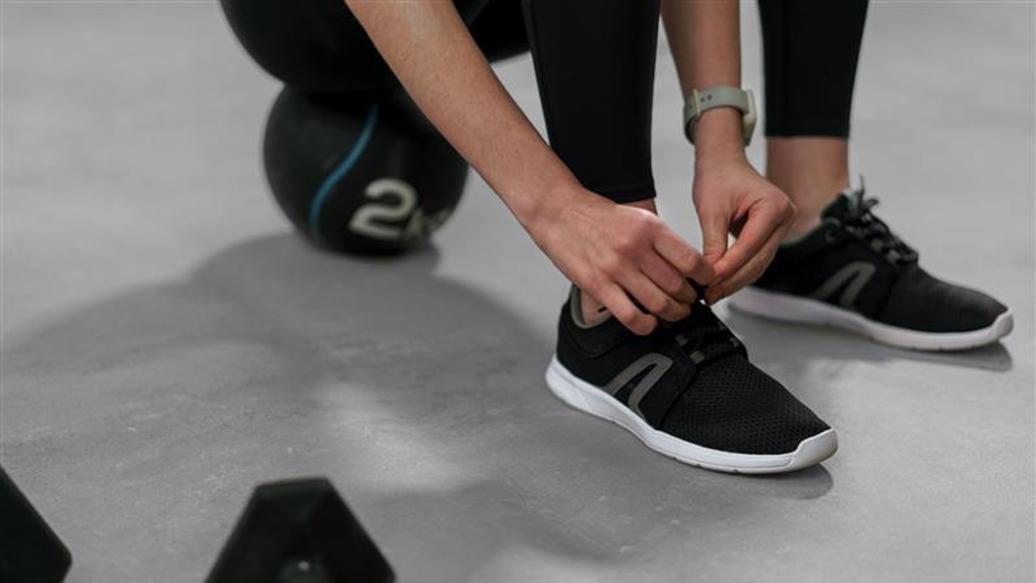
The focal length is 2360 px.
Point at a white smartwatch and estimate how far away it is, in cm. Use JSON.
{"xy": [720, 100], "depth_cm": 193.2}
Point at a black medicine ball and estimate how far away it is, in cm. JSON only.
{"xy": [361, 170], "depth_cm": 223.6}
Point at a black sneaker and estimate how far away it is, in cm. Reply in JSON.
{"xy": [686, 394], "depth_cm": 187.9}
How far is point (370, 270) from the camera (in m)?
2.308
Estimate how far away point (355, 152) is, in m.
2.235
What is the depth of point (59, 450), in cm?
187.0
